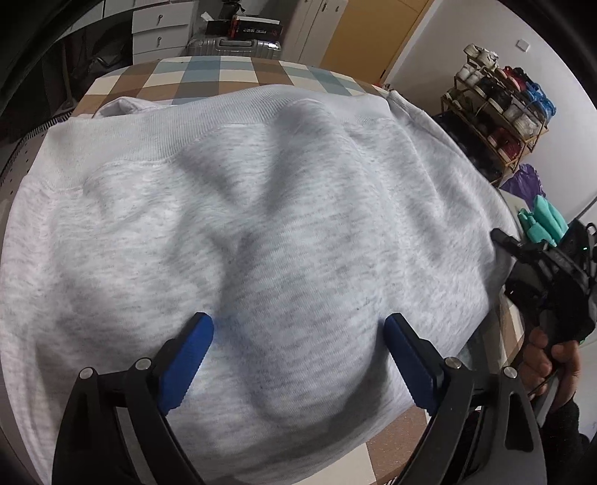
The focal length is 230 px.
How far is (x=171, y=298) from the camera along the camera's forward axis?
103 millimetres

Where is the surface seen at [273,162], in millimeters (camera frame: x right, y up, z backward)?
(-17, 59, -142)

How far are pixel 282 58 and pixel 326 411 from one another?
57.47 inches

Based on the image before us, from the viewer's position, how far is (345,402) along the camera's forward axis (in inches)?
3.89

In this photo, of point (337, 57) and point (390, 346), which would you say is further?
point (337, 57)

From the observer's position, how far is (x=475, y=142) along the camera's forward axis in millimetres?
905

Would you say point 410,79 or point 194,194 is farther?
point 410,79

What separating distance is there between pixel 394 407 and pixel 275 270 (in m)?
0.111

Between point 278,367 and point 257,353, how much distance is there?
0.012m

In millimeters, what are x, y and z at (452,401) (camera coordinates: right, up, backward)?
(48, -47, -48)

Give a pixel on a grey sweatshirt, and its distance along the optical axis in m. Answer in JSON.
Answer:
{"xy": [268, 208], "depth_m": 0.122}

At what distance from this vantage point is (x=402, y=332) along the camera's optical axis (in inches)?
3.66

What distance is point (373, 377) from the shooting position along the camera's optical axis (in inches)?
4.06

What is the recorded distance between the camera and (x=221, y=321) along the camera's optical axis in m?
0.105

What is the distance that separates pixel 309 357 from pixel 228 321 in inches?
1.68

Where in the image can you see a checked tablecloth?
(208, 75)

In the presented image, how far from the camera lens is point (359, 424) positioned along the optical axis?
0.333 ft

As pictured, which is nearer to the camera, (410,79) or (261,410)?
(261,410)

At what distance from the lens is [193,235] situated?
0.383 feet
